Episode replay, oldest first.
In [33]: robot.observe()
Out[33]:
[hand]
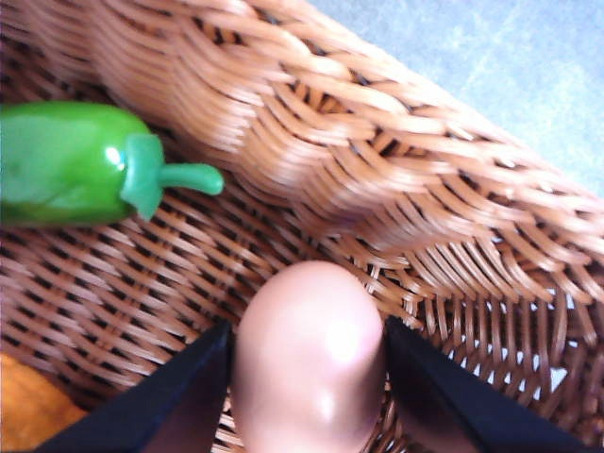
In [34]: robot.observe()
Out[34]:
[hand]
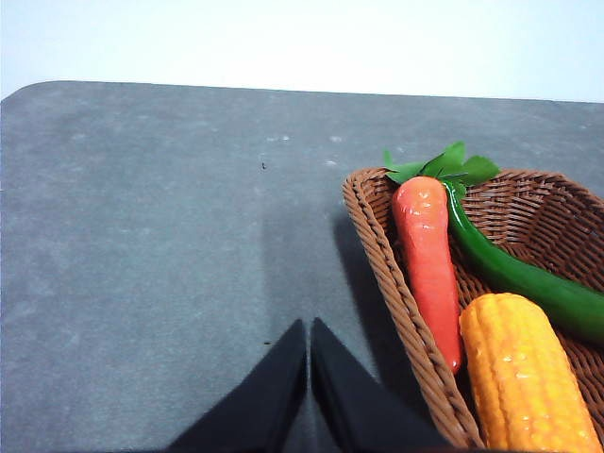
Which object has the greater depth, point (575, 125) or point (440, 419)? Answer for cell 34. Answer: point (575, 125)
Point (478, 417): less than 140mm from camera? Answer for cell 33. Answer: yes
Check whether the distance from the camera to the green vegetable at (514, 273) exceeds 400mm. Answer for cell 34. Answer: no
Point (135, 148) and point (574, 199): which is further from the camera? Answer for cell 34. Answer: point (135, 148)
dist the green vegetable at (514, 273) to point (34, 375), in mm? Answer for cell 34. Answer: 300mm
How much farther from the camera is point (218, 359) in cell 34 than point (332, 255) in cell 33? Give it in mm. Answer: 111mm
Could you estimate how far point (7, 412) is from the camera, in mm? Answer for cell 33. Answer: 112mm
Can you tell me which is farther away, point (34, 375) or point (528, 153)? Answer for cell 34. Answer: point (528, 153)
